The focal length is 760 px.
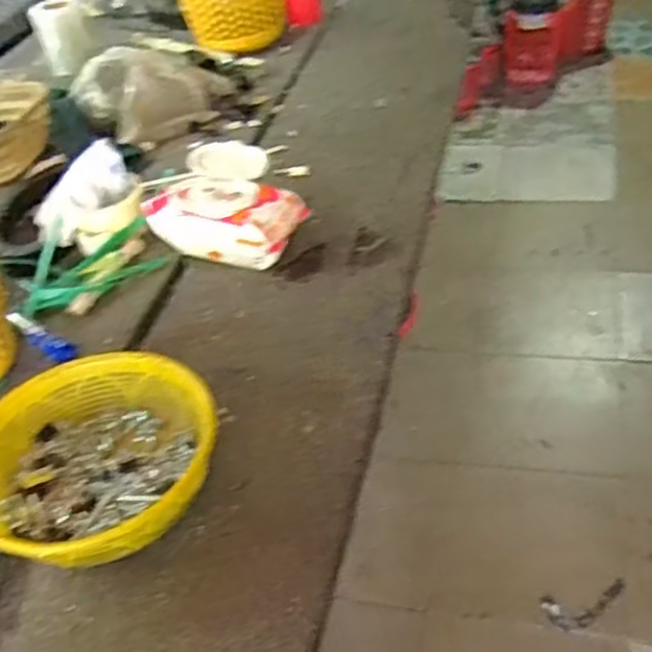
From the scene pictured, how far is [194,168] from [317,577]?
549 millimetres

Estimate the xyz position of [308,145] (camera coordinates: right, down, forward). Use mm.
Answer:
(-24, -252, 1084)

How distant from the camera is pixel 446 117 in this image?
1110 millimetres

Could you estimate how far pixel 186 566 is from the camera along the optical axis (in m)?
0.576

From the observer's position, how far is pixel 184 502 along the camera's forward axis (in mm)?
568

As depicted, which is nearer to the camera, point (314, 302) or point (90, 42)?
point (314, 302)

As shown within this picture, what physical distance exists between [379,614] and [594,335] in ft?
4.165

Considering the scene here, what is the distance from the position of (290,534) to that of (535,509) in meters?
1.348

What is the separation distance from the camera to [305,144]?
1.090 m

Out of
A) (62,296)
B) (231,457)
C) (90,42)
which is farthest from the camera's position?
(90,42)

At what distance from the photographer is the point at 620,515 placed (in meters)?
1.771

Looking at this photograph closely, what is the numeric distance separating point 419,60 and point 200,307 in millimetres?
696

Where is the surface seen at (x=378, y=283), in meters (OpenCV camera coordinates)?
(0.057, -0.044, 0.811)

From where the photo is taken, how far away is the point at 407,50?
52.47 inches

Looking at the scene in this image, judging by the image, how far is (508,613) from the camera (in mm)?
1669

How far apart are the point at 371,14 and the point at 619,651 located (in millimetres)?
1388

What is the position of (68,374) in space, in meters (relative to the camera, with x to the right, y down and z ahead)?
(-0.222, 0.042, 0.658)

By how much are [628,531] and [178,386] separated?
1.464 metres

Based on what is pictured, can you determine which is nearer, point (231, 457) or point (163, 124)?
point (231, 457)

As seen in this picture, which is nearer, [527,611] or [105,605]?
[105,605]

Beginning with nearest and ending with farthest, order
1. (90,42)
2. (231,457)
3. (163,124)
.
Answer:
(231,457)
(163,124)
(90,42)

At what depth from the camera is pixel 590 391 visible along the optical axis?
2.212 meters

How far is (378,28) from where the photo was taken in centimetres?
145.6
